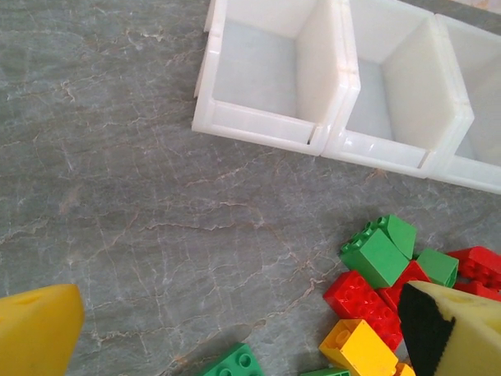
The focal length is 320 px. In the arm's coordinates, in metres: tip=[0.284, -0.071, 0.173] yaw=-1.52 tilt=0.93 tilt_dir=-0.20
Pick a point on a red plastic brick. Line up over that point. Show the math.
Red plastic brick: at (351, 297)
Spot straight below the gripper: (169, 317)
Offset right in the image ≈ 0.142 m
Offset up in the image ≈ 0.016 m
Image right, in the arm's axes = (cos(yaw), sin(yaw)) = (cos(-1.52), sin(-1.52)) = (0.051, -0.999)
Image up, in the arm's axes = (-sin(yaw), cos(yaw)) = (0.999, 0.051)
Move = offset right × image right + offset up × image up = 0.142 × (0.051, -0.999) + 0.016 × (0.999, 0.051) = (0.023, -0.141) m
Target = tip + move = (0.284, -0.071) + (0.023, -0.141) = (0.307, -0.212) m
Distance to move = √(0.023² + (-0.141)²) = 0.143 m
Lined up before moving (within 0.02 m)? 0.143 ≥ 0.02, so no
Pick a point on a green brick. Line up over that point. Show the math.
Green brick: at (439, 265)
Spot straight below the gripper: (169, 317)
Offset right in the image ≈ 0.230 m
Offset up in the image ≈ 0.043 m
Image right, in the arm's axes = (cos(yaw), sin(yaw)) = (cos(-1.52), sin(-1.52)) = (0.051, -0.999)
Image up, in the arm's axes = (-sin(yaw), cos(yaw)) = (0.999, 0.051)
Move = offset right × image right + offset up × image up = 0.230 × (0.051, -0.999) + 0.043 × (0.999, 0.051) = (0.055, -0.228) m
Target = tip + move = (0.284, -0.071) + (0.055, -0.228) = (0.339, -0.299) m
Distance to move = √(0.055² + (-0.228)²) = 0.235 m
Lined up before moving (within 0.02 m)? 0.235 ≥ 0.02, so no
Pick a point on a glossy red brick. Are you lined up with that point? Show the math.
Glossy red brick: at (480, 264)
Spot straight below the gripper: (169, 317)
Offset right in the image ≈ 0.275 m
Offset up in the image ≈ 0.046 m
Image right, in the arm's axes = (cos(yaw), sin(yaw)) = (cos(-1.52), sin(-1.52)) = (0.051, -0.999)
Image up, in the arm's axes = (-sin(yaw), cos(yaw)) = (0.999, 0.051)
Move = offset right × image right + offset up × image up = 0.275 × (0.051, -0.999) + 0.046 × (0.999, 0.051) = (0.060, -0.272) m
Target = tip + move = (0.284, -0.071) + (0.060, -0.272) = (0.344, -0.343) m
Distance to move = √(0.060² + (-0.272)²) = 0.279 m
Lined up (within 0.02 m)? 0.279 ≥ 0.02, so no
